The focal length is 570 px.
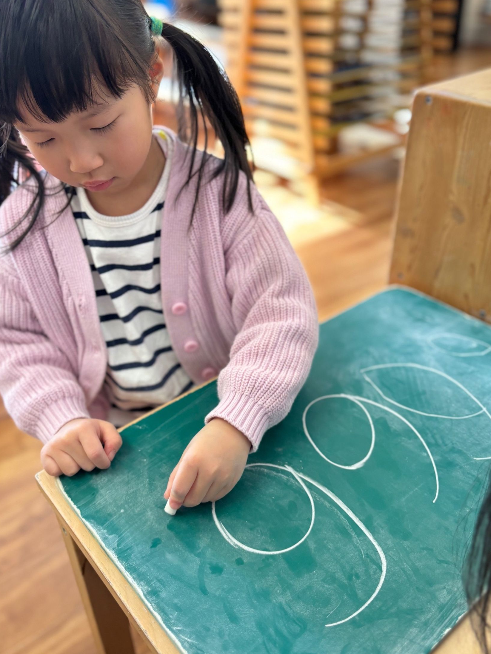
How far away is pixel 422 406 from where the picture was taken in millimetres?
619

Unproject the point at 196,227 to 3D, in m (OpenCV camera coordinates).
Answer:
(-0.06, -0.12, 0.67)

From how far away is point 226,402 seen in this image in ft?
1.81

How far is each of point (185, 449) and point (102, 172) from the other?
276 mm

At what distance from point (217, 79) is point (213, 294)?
0.80 ft

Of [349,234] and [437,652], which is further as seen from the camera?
[349,234]

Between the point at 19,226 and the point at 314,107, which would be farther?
the point at 314,107

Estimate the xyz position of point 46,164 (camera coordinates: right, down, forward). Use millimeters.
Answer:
(-186, -152, 532)

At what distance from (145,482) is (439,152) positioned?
0.53m

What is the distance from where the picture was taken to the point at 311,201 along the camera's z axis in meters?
2.27

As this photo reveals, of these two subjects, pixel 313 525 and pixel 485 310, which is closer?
pixel 313 525

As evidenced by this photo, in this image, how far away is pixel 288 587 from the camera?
0.45 meters

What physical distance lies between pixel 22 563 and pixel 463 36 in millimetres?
5222

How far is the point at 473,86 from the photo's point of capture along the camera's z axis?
70cm

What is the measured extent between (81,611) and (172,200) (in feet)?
2.47

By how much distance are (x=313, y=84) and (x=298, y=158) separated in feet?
0.93

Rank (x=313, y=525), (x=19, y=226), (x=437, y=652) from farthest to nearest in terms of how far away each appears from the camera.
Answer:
(x=19, y=226), (x=313, y=525), (x=437, y=652)

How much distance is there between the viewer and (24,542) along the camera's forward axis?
1.12 m

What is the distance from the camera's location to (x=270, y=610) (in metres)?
0.44

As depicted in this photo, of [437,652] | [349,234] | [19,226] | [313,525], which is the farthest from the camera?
[349,234]

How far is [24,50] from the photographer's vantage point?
17.5 inches

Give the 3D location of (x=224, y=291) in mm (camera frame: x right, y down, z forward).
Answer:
(-25, -43, 689)

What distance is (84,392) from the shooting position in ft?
2.39
